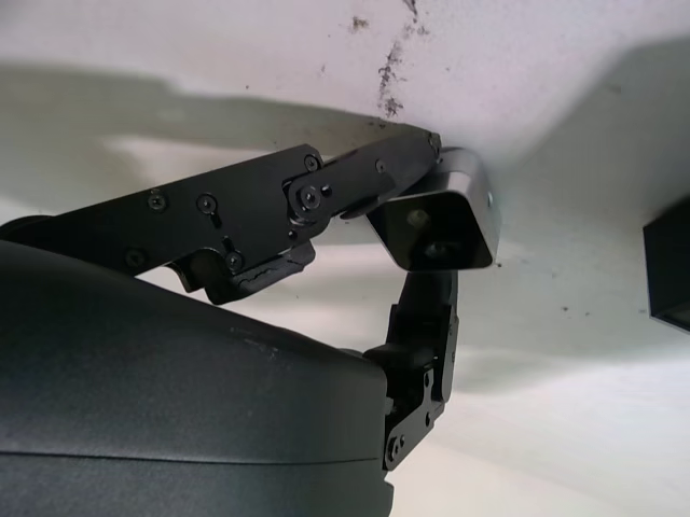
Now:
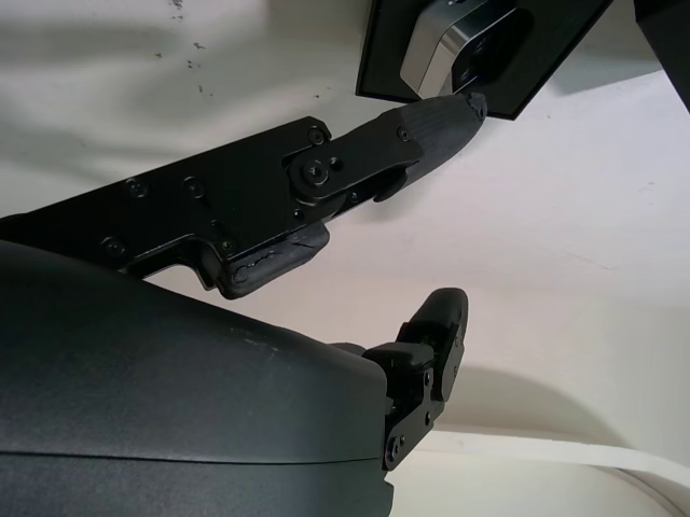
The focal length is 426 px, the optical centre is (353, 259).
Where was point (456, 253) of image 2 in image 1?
[516, 438]
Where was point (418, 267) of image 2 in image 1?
[455, 434]
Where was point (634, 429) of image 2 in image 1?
out of view
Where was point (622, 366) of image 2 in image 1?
out of view
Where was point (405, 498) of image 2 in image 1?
out of view
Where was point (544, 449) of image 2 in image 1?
out of view
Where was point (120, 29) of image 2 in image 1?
[277, 114]
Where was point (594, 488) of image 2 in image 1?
out of view
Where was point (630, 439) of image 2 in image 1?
out of view
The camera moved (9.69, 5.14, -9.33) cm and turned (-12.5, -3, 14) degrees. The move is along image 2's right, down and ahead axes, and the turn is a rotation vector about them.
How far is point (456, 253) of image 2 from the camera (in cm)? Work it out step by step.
Same point in image 1: (516, 438)
Lens distortion: small
Without the rotation = (516, 438) rotated by (12.5, 3, -14) degrees = (559, 295)
Disparity in x = 559 - 456 = 103 px
Pixels from centre = 559 - 353 = 206 px
Depth = (focal length × move right - pixels from centre × move ahead) / disparity = (426 × 9.69 - 206 × (-9.33)) / 103 = (4127.94 - (-1921.98)) / 103 = 6049.92 / 103 = 58.7 cm
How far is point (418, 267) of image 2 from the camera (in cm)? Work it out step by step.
Same point in image 1: (455, 434)
Lens distortion: small
Without the rotation = (455, 434) rotated by (12.5, 3, -14) degrees = (499, 305)
Disparity in x = 499 - 418 = 81 px
Pixels from centre = 499 - 353 = 146 px
Depth = (focal length × move right - pixels from centre × move ahead) / disparity = (426 × 9.69 - 146 × (-9.33)) / 81 = (4127.94 - (-1362.18)) / 81 = 5490.12 / 81 = 67.8 cm
